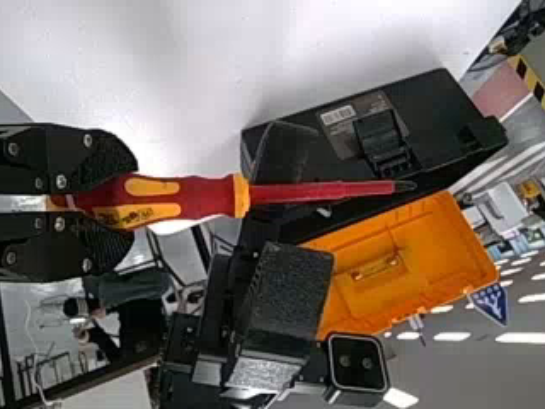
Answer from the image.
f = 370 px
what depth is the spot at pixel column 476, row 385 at Approximately 216.3in.
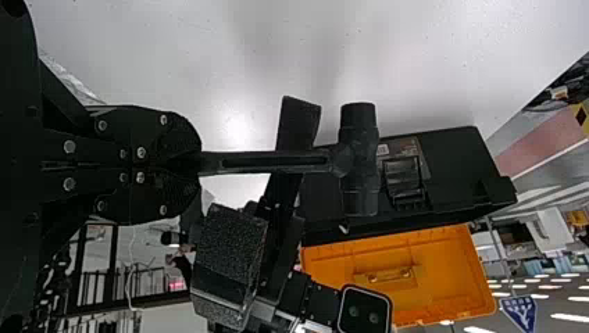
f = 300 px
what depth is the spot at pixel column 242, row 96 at Approximately 14.5in.
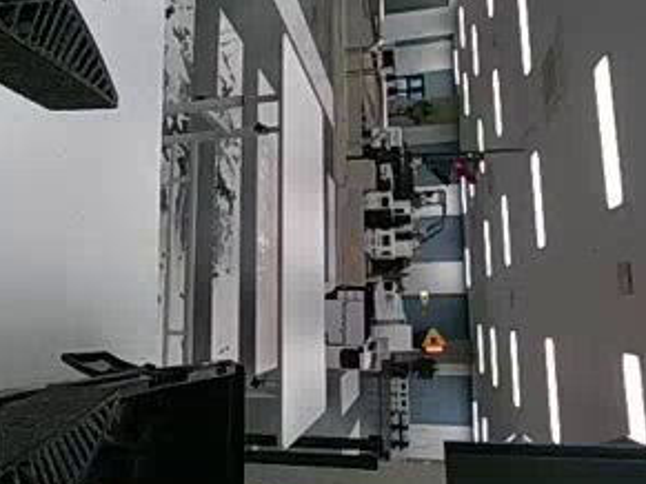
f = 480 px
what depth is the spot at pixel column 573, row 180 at Approximately 201.2in.
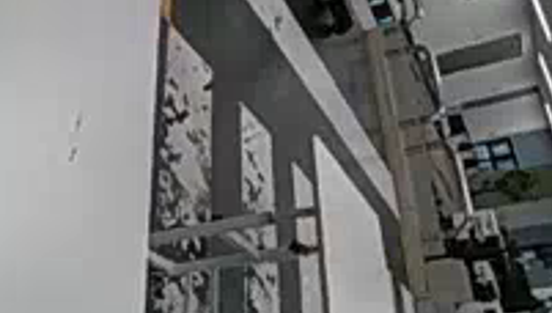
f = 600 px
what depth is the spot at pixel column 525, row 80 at Approximately 511.3in.
